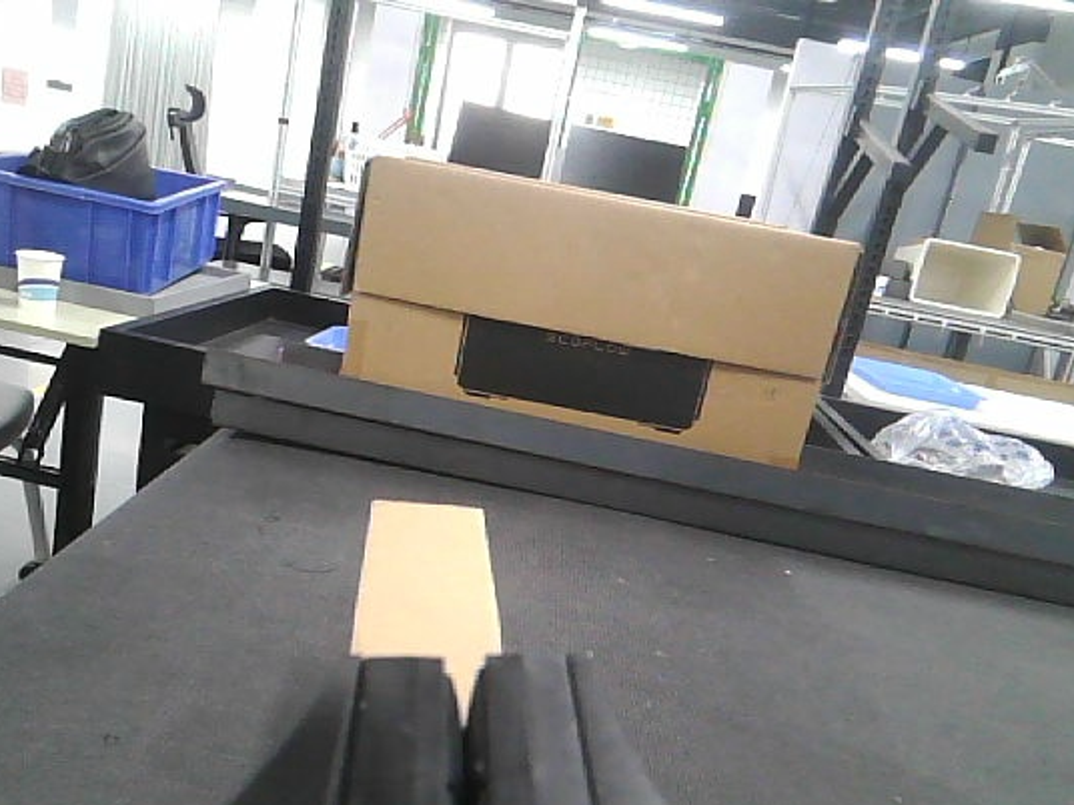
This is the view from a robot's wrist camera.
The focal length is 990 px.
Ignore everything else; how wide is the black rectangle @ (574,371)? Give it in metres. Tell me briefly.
0.070 m, roughly.

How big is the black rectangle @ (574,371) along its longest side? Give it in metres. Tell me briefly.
Roughly 0.237 m.

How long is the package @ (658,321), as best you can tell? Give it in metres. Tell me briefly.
About 0.449 m, I think.

